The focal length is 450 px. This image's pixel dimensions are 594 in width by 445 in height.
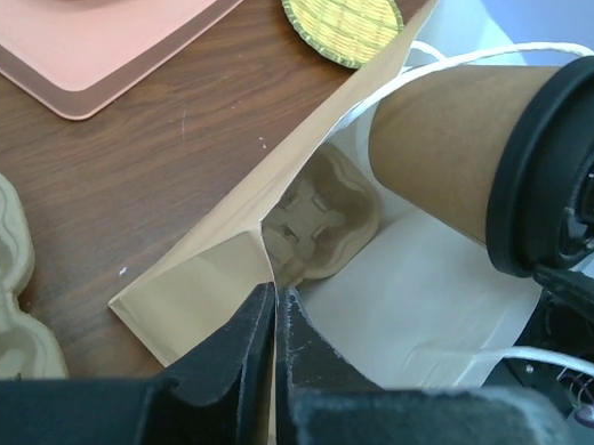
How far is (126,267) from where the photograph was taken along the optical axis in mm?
386

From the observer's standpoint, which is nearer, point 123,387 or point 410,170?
point 123,387

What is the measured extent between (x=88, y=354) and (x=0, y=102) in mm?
234

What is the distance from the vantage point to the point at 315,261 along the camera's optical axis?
388 mm

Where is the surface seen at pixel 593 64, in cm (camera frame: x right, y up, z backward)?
(9.8, 5.3, -14.5)

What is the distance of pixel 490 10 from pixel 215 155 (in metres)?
0.584

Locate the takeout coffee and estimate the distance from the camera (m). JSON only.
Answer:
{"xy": [442, 138], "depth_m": 0.173}

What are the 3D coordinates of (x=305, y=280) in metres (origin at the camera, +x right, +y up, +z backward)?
(0.007, -0.050, -0.386)

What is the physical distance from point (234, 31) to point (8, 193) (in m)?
0.317

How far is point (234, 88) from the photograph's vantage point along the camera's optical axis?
490 millimetres

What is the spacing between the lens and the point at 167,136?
44.0 cm

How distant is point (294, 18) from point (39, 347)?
17.10 inches

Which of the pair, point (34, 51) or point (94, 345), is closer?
point (94, 345)

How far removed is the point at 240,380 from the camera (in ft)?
0.250

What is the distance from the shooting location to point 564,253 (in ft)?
0.538

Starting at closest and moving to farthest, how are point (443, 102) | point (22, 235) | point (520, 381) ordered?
point (443, 102), point (22, 235), point (520, 381)

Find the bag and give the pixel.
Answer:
(215, 275)

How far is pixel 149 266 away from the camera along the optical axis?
393mm

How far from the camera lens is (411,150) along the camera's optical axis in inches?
7.40
